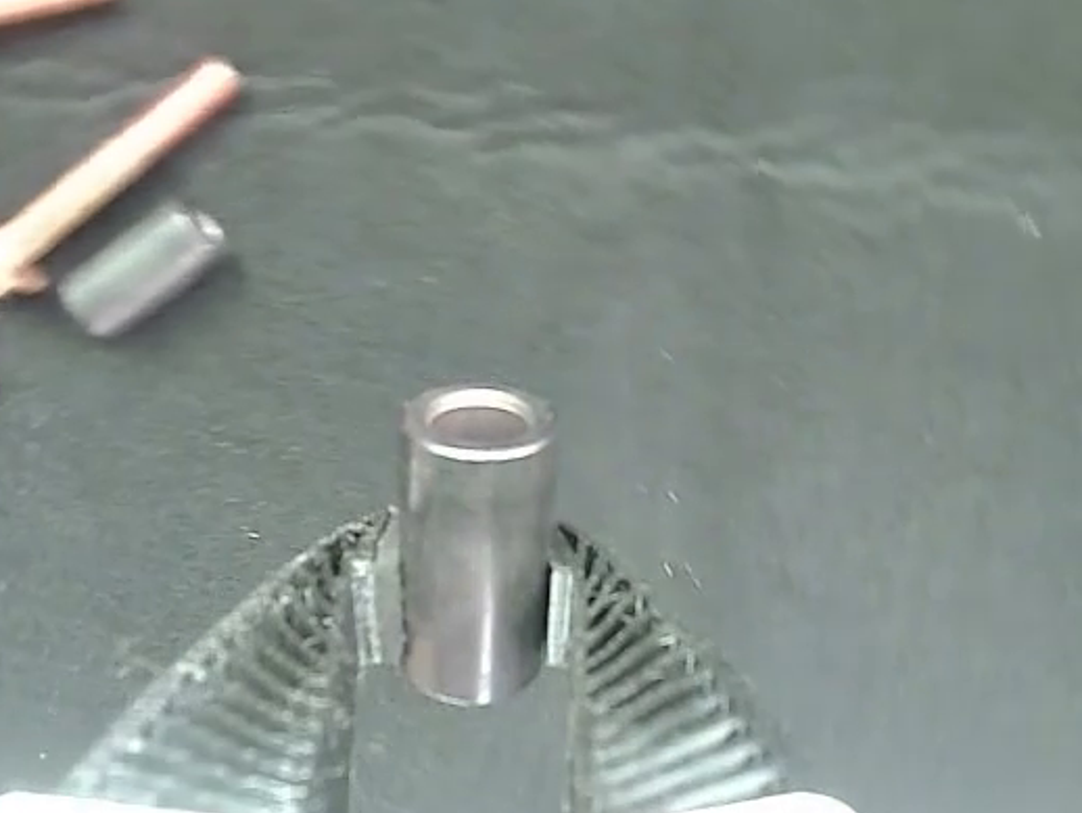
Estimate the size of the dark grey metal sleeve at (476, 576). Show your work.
True size: about 4.0 cm
Opposite edges: (476, 387), (476, 705)
Size in pixels = 705 - 387 = 318 px
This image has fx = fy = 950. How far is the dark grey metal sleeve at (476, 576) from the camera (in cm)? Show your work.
Distance from the camera = focal length * true size / size in pixels = 950 * 4.0 / 318 = 11.9 cm
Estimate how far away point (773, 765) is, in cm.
8.7
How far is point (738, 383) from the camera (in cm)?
24.0
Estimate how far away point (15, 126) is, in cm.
22.1
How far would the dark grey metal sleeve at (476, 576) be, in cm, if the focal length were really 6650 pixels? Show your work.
Distance from the camera = focal length * true size / size in pixels = 6650 * 4.0 / 318 = 83.6 cm
